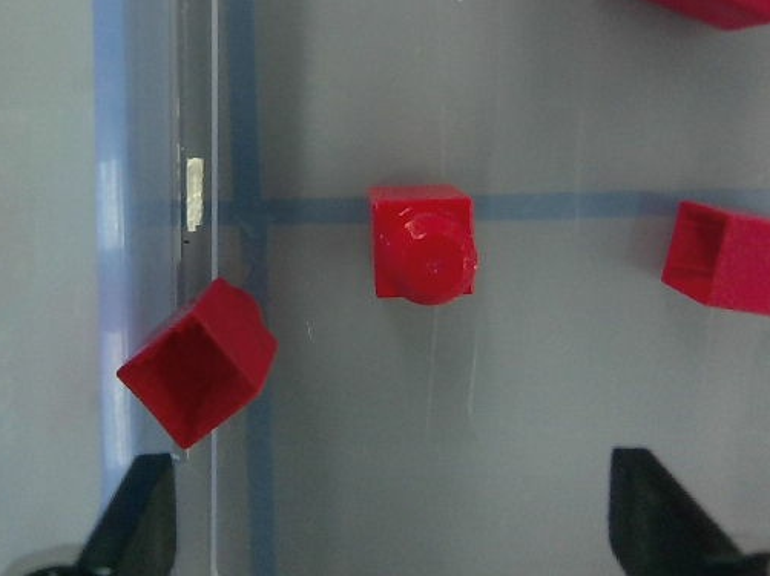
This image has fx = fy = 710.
Is the hollow red cube-like block at pixel (198, 359) more than 8 centimetres in width?
a. Yes
b. No
b.
What distance is there between the tiny bright red plastic block at pixel (422, 242) and the hollow red cube-like block at pixel (198, 359)?
a. 7.5 centimetres
b. 14.2 centimetres
a.
How far off is the hollow red cube-like block at pixel (198, 359) from whoever took this picture?
a. 11.3 centimetres
b. 40.1 centimetres
c. 75.5 centimetres
d. 21.3 centimetres
d.
